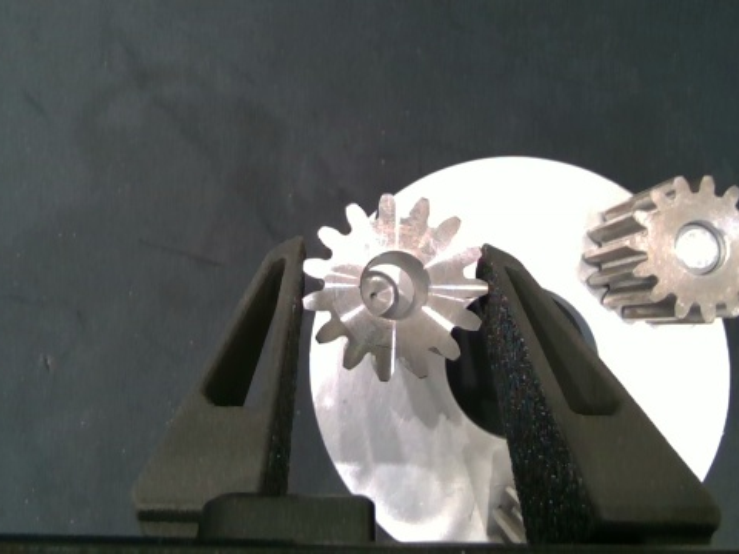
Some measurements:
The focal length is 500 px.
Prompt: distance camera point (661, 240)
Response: approx. 14.2 cm

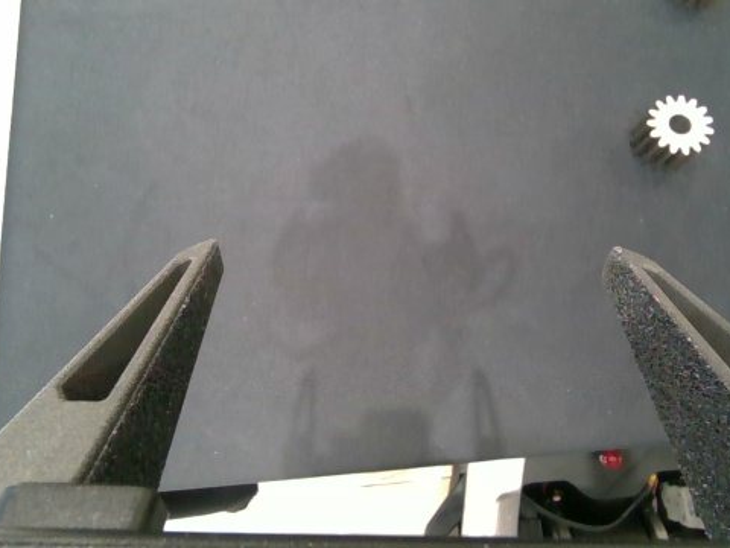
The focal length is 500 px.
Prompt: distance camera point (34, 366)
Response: approx. 32.7 cm

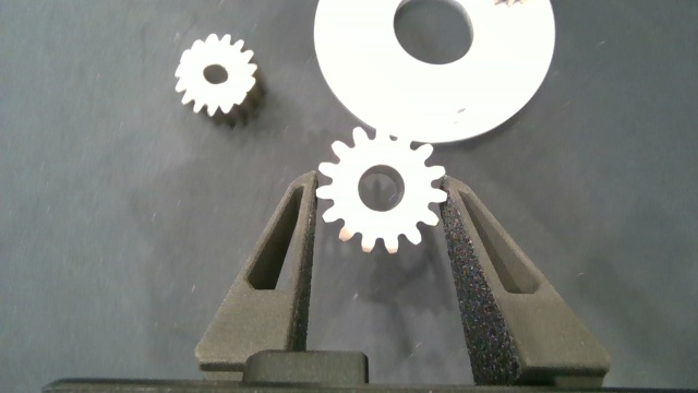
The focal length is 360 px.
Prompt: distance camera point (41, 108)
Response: approx. 20.8 cm

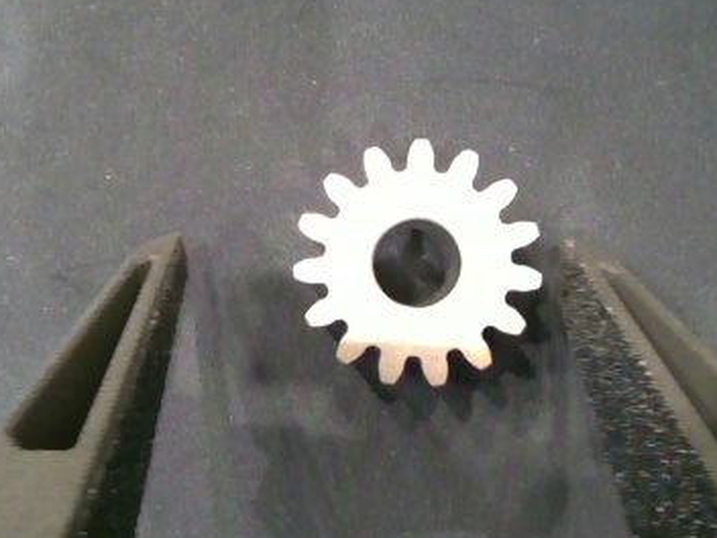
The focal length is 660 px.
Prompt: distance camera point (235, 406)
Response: approx. 13.8 cm

